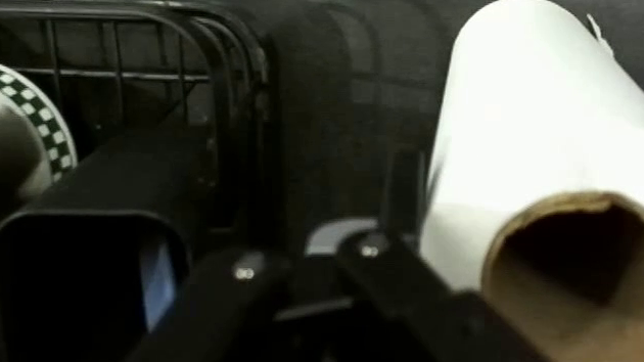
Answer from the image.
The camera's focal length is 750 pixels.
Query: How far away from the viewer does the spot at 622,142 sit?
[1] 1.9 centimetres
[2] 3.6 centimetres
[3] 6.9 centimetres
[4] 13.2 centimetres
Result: [4] 13.2 centimetres
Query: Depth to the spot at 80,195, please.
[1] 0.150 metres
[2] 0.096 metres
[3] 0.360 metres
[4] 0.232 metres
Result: [4] 0.232 metres
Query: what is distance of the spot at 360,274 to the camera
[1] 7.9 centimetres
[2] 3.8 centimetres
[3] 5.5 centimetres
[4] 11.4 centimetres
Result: [4] 11.4 centimetres
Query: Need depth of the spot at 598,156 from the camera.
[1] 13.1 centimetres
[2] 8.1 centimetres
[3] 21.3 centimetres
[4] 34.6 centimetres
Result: [1] 13.1 centimetres
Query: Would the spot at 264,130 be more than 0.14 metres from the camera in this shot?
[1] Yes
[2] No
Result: [1] Yes
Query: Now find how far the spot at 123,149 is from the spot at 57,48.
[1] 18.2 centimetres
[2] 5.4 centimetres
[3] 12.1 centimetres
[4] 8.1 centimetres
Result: [4] 8.1 centimetres
